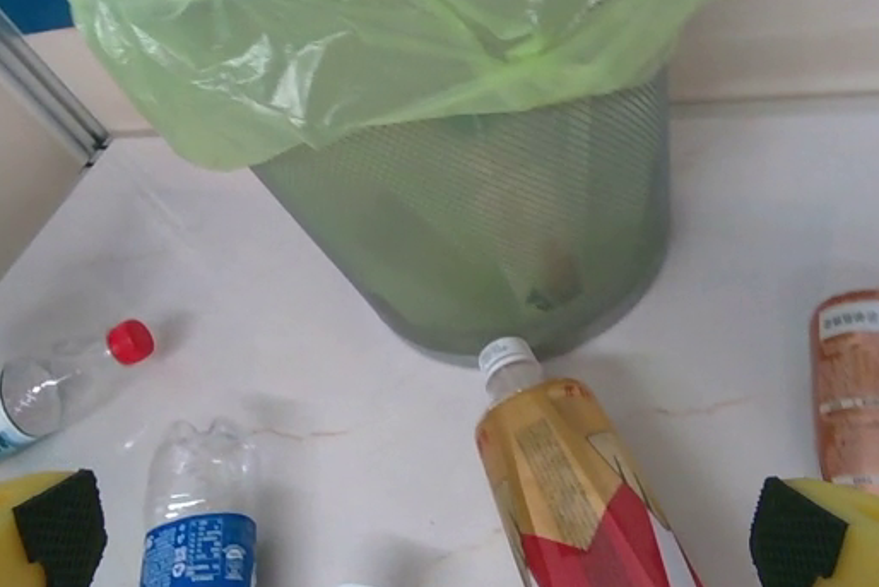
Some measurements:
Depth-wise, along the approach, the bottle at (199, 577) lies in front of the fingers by 16.1 centimetres.
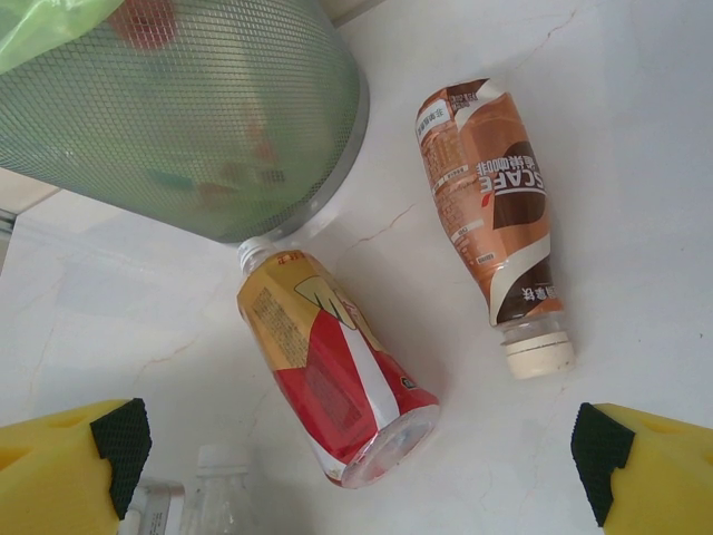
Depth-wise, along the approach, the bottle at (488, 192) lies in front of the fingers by 14.8 centimetres.
